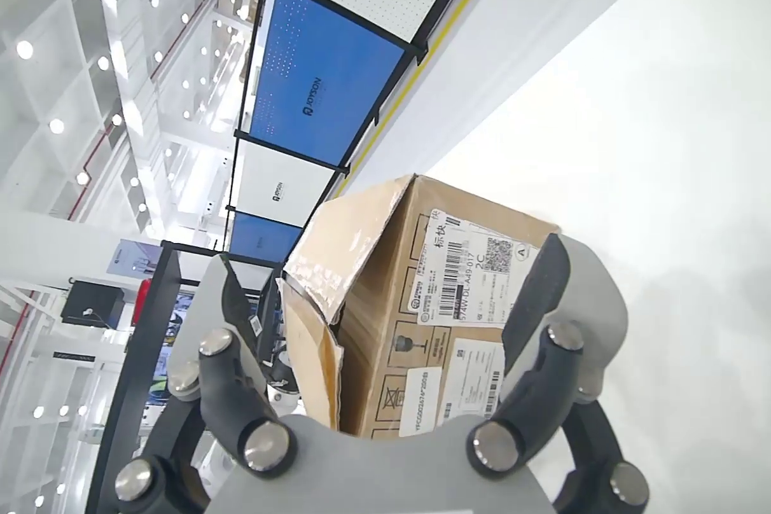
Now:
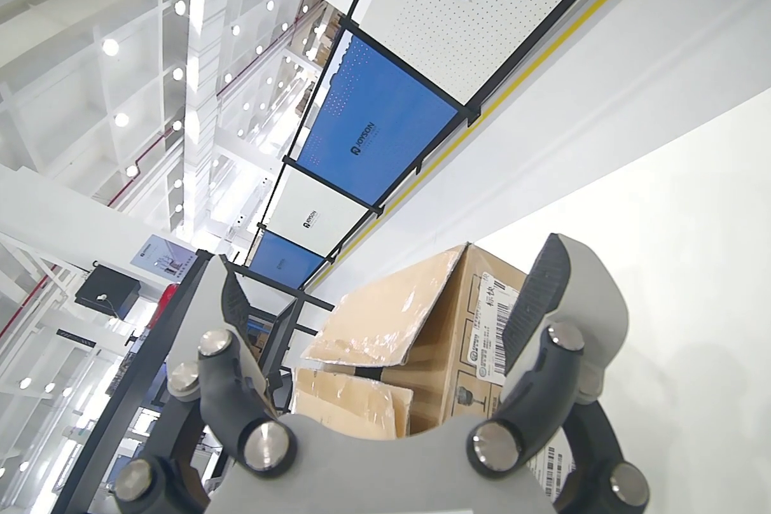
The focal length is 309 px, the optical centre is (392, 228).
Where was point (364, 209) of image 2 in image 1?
[331, 171]
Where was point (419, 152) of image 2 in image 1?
[374, 101]
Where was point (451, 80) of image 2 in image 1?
[391, 17]
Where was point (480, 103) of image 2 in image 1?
[426, 37]
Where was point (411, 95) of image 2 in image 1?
[353, 41]
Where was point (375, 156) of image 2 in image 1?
[330, 114]
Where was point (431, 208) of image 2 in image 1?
[396, 156]
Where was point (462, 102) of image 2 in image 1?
[407, 40]
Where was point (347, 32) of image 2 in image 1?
out of view
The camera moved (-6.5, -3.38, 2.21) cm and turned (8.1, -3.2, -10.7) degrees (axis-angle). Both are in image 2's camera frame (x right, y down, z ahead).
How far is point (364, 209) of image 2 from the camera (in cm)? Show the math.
Match in image 1: (331, 171)
Lens distortion: small
With the camera's turn undone = (331, 171) rotated by (-8.1, 3.2, 10.7) degrees = (357, 207)
Shift in x = 357 - 364 = -7 px, too small to triangulate
Depth by eye ≈ 306.6 cm
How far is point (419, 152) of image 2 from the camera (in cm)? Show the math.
Match in image 1: (374, 101)
Lens distortion: small
With the camera's turn undone = (374, 101) rotated by (-8.1, 3.2, 10.7) degrees = (410, 150)
Shift in x = 410 - 419 = -9 px, too small to triangulate
Depth by eye ≈ 264.5 cm
